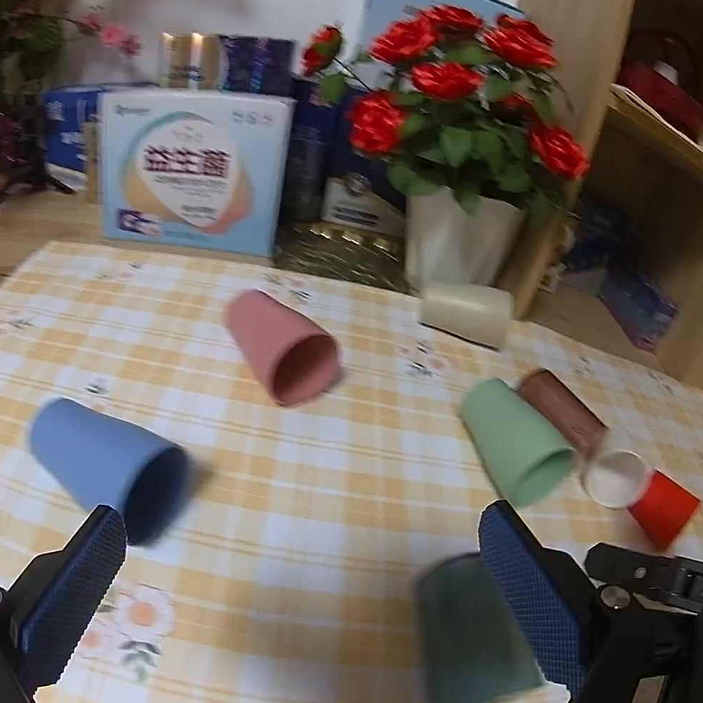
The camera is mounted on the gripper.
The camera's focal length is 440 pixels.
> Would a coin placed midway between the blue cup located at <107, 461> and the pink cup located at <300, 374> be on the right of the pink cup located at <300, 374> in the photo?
No
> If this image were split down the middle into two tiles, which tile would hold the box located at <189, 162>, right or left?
Left
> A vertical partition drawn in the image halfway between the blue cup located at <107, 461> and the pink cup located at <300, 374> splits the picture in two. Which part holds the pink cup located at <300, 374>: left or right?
Right
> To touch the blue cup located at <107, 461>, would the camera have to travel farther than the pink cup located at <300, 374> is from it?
No
